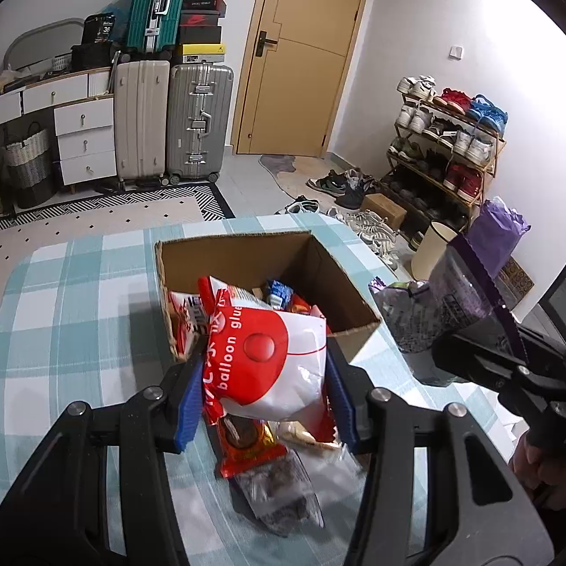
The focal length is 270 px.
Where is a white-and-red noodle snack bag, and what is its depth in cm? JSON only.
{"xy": [265, 358], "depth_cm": 10.0}
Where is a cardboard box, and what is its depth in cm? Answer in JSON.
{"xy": [379, 203], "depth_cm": 143.4}
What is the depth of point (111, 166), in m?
1.270
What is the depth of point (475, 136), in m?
0.937
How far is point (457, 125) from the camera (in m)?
1.068
